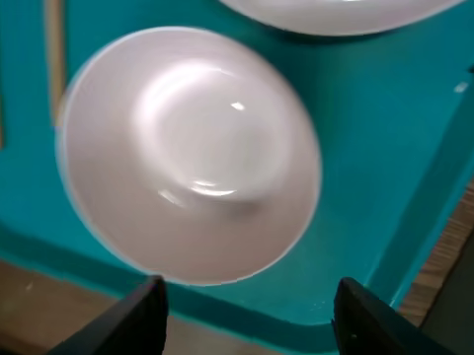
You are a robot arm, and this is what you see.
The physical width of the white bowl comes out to 119 millimetres.
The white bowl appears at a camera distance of 181 millimetres.
